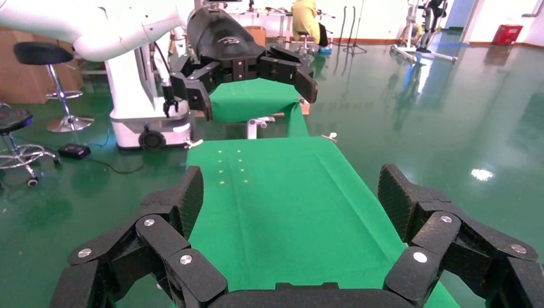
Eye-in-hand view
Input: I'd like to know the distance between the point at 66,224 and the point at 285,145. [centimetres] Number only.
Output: 133
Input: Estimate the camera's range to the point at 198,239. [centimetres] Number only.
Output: 69
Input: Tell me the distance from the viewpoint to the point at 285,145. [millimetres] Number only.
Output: 1103
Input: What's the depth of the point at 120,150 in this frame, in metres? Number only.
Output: 2.14
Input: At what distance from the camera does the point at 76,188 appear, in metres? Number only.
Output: 1.77
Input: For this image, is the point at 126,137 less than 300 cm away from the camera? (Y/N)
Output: Y
